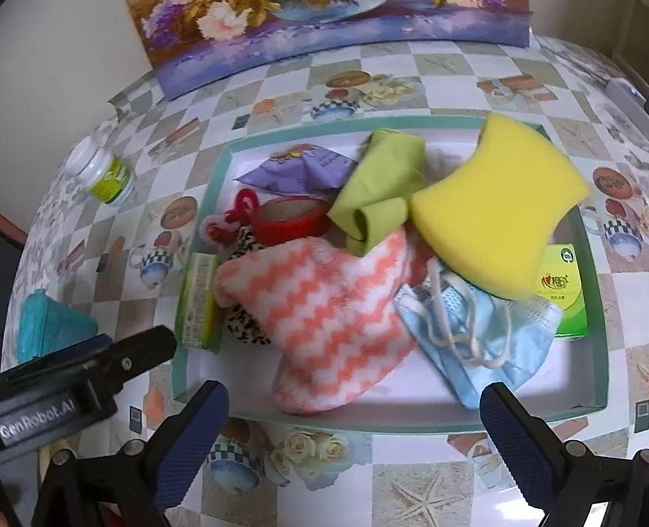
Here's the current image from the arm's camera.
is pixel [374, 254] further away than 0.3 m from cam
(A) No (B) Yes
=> A
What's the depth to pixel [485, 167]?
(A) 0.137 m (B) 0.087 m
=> A
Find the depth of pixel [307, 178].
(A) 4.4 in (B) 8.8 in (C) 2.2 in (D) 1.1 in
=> B
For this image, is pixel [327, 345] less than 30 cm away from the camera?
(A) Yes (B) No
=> A
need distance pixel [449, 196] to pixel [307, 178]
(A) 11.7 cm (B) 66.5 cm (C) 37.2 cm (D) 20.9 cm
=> A
